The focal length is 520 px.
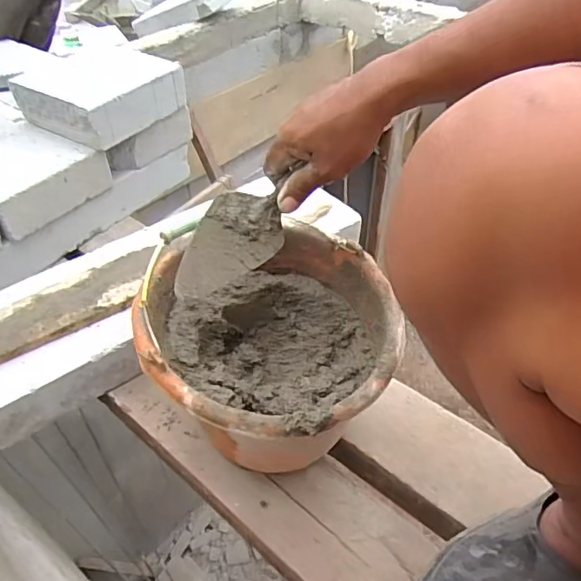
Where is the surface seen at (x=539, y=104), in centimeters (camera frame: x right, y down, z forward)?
(10.1, -7.5, 21.0)

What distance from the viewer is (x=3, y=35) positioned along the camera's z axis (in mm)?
1244

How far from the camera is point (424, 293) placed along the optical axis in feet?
0.893

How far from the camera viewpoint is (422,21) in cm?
191.6

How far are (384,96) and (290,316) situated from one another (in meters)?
0.299

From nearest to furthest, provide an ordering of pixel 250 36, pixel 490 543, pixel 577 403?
pixel 577 403 → pixel 490 543 → pixel 250 36

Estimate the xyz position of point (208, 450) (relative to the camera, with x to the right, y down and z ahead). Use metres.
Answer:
(-0.098, 0.192, 0.623)

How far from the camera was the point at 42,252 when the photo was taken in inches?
34.08

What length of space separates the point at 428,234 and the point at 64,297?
0.586 meters

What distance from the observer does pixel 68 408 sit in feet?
2.170

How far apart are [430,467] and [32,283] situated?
23.22 inches

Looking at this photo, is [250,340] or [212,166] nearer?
[250,340]

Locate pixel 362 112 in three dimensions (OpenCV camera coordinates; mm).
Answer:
(60, -148, 433)

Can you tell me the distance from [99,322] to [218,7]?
1.777 meters

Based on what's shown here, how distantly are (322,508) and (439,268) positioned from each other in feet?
1.363

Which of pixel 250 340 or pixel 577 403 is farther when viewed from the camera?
pixel 250 340

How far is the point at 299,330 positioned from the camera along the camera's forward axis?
634 mm

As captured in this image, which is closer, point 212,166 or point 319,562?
point 319,562

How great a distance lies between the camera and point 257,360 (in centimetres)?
61.2

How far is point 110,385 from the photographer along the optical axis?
69.4 centimetres

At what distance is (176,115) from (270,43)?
1.497 meters

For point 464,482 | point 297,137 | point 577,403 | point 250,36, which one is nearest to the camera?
point 577,403

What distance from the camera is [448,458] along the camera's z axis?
24.30 inches
